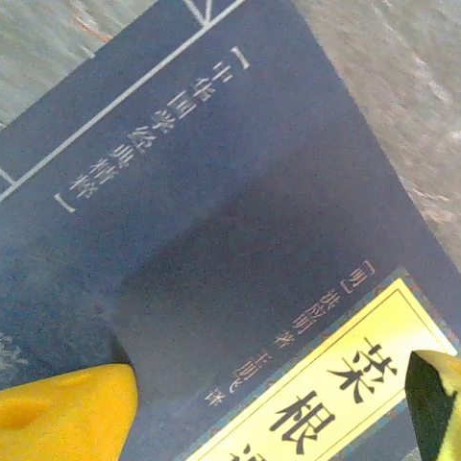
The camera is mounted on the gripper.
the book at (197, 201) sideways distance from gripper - left by 16 millimetres
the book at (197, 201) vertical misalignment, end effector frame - up by 40 millimetres
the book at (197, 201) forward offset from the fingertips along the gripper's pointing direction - 12 millimetres
